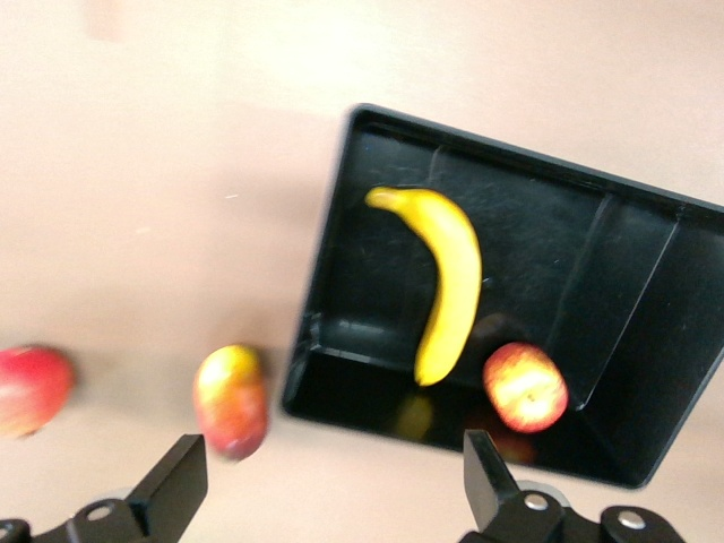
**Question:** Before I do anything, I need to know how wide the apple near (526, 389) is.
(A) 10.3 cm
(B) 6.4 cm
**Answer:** (B)

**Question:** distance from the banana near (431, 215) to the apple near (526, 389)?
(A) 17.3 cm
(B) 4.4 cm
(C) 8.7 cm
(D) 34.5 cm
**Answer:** (A)

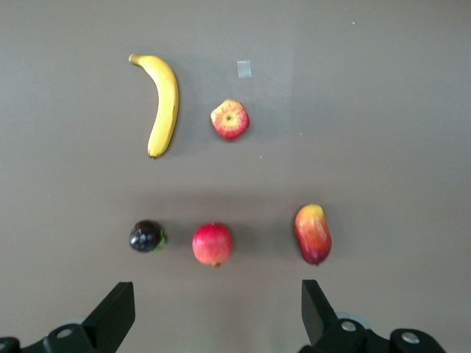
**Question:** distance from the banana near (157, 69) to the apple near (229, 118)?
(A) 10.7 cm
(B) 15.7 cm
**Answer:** (B)

